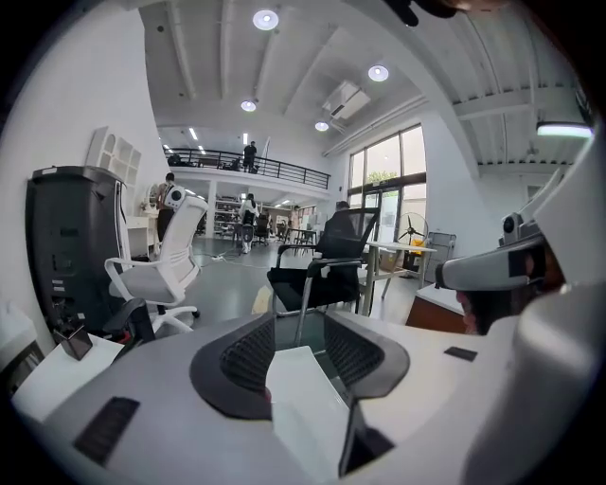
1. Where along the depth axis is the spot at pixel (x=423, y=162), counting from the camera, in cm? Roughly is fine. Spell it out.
Two hundred eighty-three centimetres.
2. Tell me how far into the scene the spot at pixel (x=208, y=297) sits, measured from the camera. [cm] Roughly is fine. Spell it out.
One hundred twenty-eight centimetres.
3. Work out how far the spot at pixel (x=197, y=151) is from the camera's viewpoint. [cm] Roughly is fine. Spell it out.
Four hundred thirty-five centimetres.
